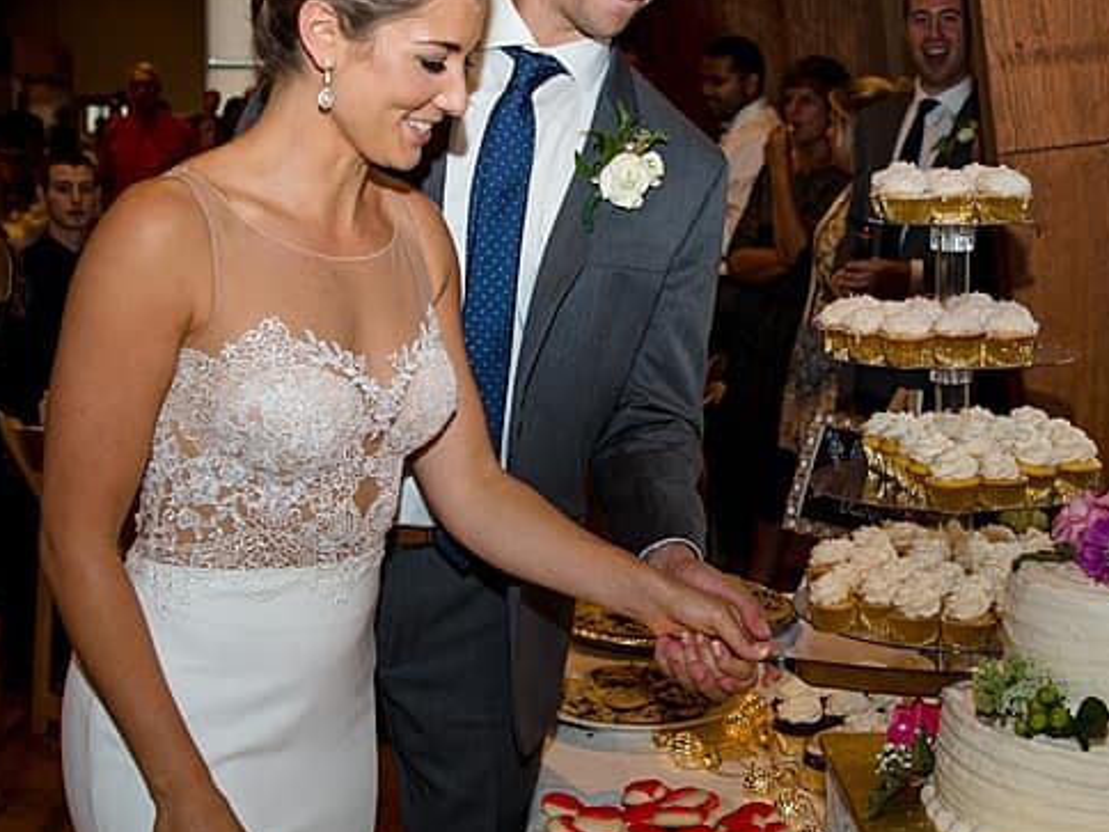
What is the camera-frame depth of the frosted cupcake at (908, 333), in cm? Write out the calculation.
Edge pixels: (913, 297), (913, 370)
Physical size parallel to the image plane ≈ 11.3 cm
Apparent size = 370 − 297 = 73 px
Focal length ≈ 1900 px
Depth = focal length × physical size / apparent size = 1900 × 11.3 / 73 = 294.1 cm
